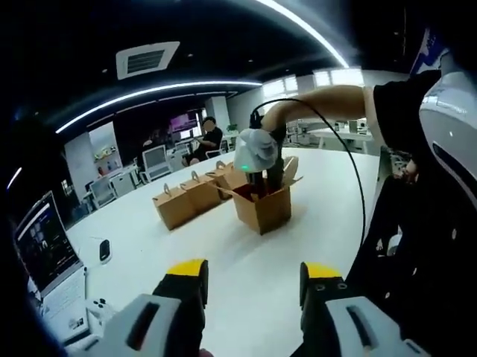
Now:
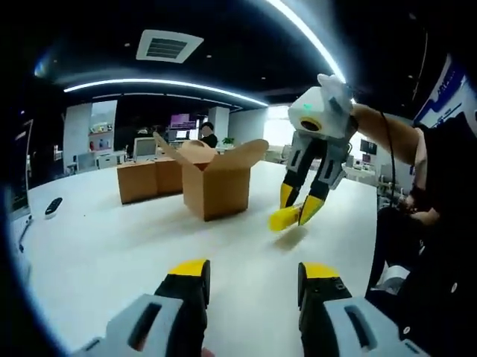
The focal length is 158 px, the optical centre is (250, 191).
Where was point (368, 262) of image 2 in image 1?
[357, 243]
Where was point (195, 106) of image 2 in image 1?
[190, 103]
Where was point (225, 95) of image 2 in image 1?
[217, 85]
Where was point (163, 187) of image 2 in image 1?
[198, 204]
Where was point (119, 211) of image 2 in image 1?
[170, 238]
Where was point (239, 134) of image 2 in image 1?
[241, 119]
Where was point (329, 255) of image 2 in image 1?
[328, 241]
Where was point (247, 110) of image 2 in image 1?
[243, 92]
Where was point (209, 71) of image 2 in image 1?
[194, 68]
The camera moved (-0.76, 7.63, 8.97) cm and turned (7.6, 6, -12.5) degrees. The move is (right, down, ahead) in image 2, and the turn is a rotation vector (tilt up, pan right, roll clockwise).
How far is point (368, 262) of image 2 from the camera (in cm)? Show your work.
Match in image 1: (357, 243)
Lens distortion: too large to triangulate
Depth ≈ 15.2 cm
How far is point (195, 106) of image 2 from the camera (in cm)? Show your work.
Match in image 1: (190, 103)
Lens distortion: too large to triangulate
Depth ≈ 534.5 cm
